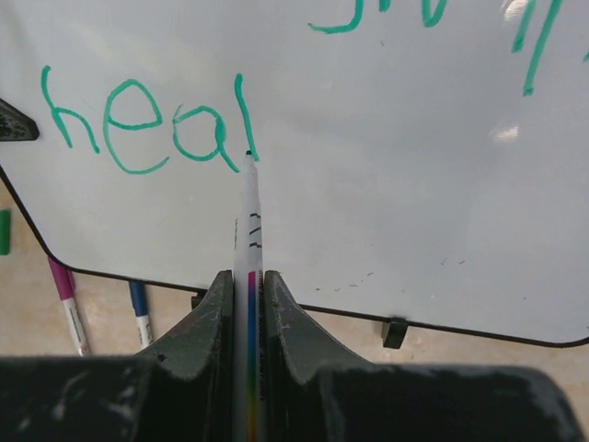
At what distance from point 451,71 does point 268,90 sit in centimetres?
8.3

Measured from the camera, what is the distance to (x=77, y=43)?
0.191 m

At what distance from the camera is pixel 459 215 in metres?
0.230

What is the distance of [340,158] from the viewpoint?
0.710ft

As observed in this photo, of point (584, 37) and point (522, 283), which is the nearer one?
point (584, 37)

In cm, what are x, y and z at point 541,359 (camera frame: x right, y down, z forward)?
(19.4, 11.0, 32.7)

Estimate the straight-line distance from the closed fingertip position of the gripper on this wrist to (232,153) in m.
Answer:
0.098

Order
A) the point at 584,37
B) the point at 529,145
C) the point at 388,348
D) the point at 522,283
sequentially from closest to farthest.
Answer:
the point at 584,37, the point at 529,145, the point at 522,283, the point at 388,348

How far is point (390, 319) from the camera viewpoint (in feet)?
0.986

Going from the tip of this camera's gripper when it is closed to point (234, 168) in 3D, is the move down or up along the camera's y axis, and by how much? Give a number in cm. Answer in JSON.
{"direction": "up", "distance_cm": 5.2}

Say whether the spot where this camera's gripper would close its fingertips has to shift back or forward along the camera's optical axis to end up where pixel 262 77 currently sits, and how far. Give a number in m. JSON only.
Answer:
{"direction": "forward", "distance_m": 0.043}

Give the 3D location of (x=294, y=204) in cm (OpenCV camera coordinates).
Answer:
(-0.1, -1.0, 24.3)

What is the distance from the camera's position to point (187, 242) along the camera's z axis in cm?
28.2

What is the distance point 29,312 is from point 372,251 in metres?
0.315

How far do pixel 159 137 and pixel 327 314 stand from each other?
0.646ft

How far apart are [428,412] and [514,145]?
7.73 inches

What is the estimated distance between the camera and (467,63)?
0.574 feet

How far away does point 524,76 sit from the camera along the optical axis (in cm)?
17.6

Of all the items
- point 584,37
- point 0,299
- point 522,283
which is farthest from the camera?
point 0,299

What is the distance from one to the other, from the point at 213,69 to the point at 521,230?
0.616 ft

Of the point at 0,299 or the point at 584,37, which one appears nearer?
the point at 584,37

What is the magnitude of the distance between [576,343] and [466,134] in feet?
0.632

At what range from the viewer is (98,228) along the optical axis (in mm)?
286

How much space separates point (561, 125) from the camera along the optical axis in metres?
0.188

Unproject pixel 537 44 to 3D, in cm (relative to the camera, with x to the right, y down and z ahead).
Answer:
(9.7, -7.1, 16.7)

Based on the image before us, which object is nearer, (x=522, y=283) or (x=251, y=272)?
(x=251, y=272)

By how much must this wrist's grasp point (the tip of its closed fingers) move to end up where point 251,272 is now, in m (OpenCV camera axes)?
(0.001, -0.005, -0.016)
